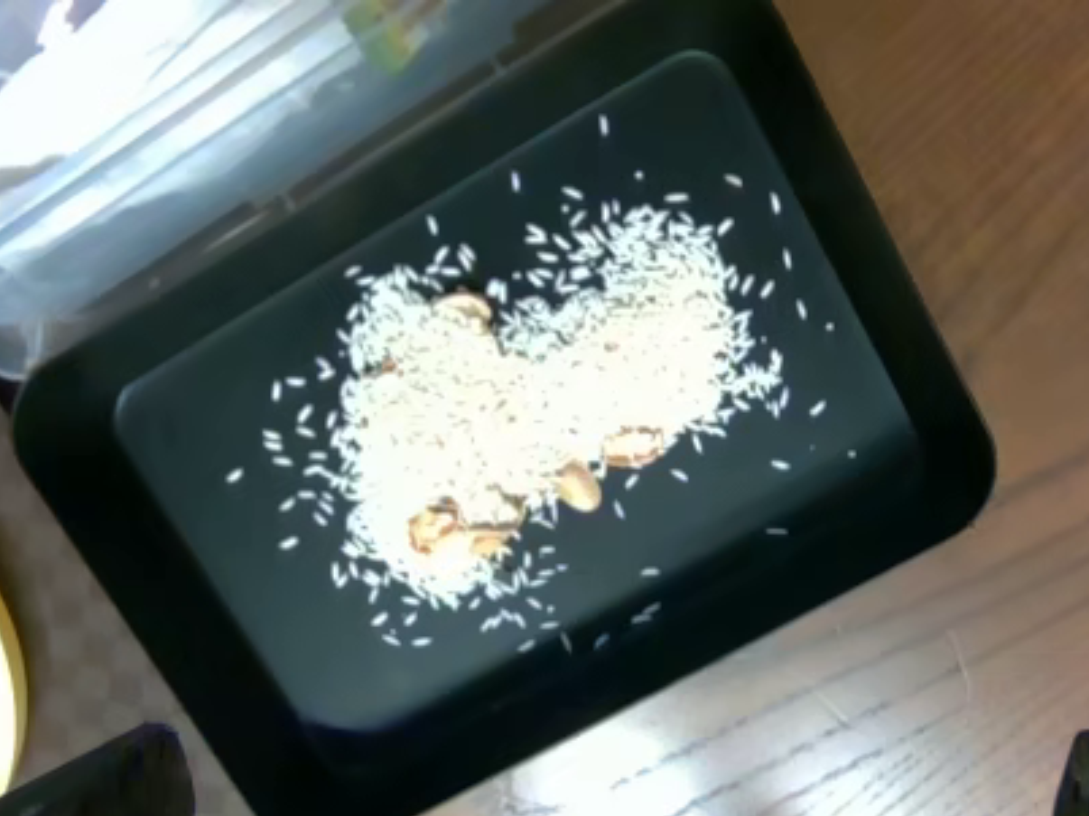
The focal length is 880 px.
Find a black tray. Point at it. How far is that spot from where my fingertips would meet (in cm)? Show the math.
Where the fingertips would meet: at (610, 807), depth ≈ 9.5 cm
Black tray: at (353, 722), depth ≈ 33.1 cm
Ahead = object depth - fingertip depth = 33.1 - 9.5 = 23.6 cm
Right of the fingertips ≈ -9.7 cm
Down from the fingertips ≈ 5.5 cm
Distance = √(ahead² + right² + down²) = √(23.6² + (-9.7)² + 5.5²) = 26.1 cm
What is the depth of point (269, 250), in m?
0.296
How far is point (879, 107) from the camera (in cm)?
29.1
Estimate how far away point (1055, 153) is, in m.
0.293
